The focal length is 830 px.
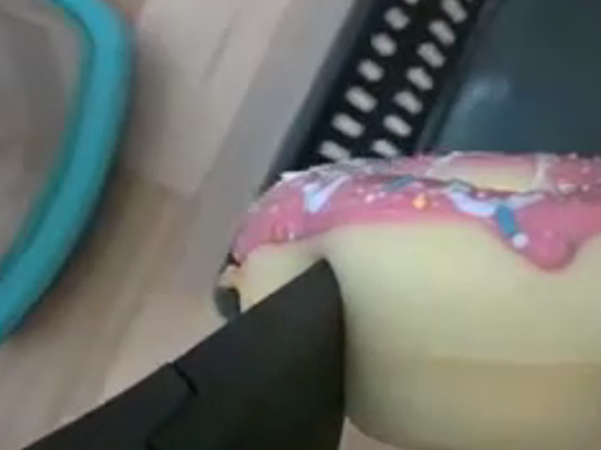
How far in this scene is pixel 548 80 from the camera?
22.2 centimetres

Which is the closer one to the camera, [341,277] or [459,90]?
[341,277]

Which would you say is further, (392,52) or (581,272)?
(392,52)

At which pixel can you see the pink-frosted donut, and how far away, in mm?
(494, 295), 88 mm

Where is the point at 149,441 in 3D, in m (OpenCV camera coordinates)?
(-0.011, 0.016, 0.065)

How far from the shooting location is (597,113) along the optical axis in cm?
21.7

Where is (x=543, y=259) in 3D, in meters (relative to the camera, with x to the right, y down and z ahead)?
(0.026, 0.004, 0.087)

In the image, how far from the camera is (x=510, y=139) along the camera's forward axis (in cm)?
22.5

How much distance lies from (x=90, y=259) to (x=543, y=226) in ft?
0.65

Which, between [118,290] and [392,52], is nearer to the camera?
[392,52]

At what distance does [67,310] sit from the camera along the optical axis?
0.27 meters

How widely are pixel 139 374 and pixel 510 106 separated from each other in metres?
0.13

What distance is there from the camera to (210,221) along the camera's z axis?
25.3 centimetres

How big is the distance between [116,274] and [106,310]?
0.035ft

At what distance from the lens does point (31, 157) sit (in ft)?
0.78

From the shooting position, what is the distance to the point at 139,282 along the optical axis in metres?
0.26

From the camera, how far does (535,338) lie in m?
0.09
